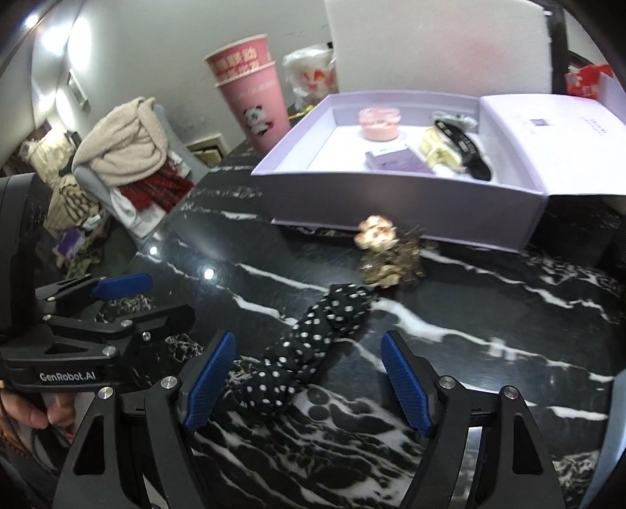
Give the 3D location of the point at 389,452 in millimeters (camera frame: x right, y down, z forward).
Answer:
(43, 98, 96)

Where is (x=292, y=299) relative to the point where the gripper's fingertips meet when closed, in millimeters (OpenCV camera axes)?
(-12, -14, 42)

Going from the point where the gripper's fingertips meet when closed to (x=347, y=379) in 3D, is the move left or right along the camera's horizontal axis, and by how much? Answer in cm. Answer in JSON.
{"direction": "right", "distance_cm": 2.1}

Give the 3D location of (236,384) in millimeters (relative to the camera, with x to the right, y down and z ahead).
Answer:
(-48, 78, 143)

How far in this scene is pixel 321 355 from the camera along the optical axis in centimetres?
12.6

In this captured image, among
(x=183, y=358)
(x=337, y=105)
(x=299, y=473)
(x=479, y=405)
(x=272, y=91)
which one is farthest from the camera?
(x=337, y=105)

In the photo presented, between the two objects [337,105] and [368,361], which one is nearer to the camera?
[368,361]

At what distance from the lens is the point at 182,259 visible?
0.786 ft

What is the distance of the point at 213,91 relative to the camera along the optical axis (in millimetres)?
648

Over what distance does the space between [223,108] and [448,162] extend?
32.56 inches

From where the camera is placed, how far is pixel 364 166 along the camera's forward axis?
0.240 meters

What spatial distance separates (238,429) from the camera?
0.404 ft

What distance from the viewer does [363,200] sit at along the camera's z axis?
16.4 centimetres

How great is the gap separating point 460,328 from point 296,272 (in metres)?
0.124

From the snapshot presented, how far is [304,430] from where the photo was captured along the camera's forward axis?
116mm

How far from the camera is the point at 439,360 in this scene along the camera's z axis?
0.386 feet

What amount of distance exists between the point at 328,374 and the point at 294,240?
0.116 meters

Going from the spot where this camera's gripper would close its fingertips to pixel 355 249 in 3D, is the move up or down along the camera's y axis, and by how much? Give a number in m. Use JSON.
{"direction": "up", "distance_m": 0.050}

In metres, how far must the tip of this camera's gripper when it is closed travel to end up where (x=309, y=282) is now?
0.053

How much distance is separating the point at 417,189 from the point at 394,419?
5.42 inches

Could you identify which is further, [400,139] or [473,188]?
[400,139]

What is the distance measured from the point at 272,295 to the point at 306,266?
0.034m

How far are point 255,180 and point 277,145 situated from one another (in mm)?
50

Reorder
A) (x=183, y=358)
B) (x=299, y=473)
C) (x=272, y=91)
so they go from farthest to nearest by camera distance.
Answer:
(x=272, y=91) → (x=183, y=358) → (x=299, y=473)

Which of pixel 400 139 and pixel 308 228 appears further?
pixel 400 139

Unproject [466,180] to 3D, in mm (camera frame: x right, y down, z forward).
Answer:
(95, -52, 116)

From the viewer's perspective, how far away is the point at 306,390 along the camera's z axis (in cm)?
13.0
